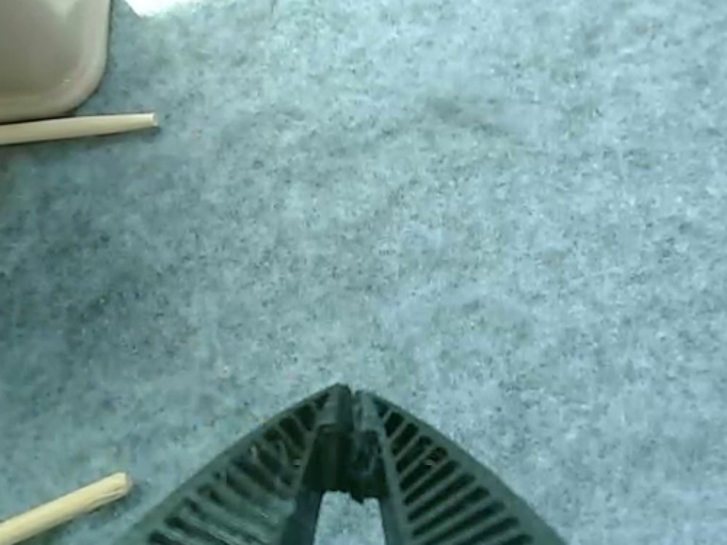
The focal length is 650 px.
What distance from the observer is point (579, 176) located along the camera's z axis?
18.0 cm

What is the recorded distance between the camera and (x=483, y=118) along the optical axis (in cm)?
19.1

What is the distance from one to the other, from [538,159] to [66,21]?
143 mm

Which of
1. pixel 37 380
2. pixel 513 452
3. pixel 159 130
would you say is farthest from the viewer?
pixel 159 130

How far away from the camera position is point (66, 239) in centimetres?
19.0

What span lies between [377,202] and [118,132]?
3.26 inches

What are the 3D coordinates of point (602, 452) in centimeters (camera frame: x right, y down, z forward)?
(5.6, 4.2, 15.2)

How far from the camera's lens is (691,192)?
0.572ft

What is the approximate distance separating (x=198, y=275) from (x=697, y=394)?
0.431 ft

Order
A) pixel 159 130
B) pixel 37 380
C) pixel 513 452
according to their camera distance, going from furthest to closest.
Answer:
1. pixel 159 130
2. pixel 37 380
3. pixel 513 452

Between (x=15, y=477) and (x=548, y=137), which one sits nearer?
(x=15, y=477)

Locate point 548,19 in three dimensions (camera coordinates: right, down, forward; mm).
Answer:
(57, -78, 202)

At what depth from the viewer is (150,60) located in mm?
213

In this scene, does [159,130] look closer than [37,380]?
No

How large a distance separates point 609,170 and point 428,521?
12.4 cm

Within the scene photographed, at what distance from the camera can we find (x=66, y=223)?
0.19 metres

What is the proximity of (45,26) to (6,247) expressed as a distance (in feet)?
0.21

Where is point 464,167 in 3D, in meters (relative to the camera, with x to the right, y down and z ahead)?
(0.029, -0.030, 0.185)

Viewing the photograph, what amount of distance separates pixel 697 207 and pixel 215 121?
0.14m

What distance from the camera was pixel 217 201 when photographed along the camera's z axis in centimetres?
19.0

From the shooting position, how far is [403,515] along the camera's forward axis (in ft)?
0.30

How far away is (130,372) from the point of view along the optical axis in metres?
0.17
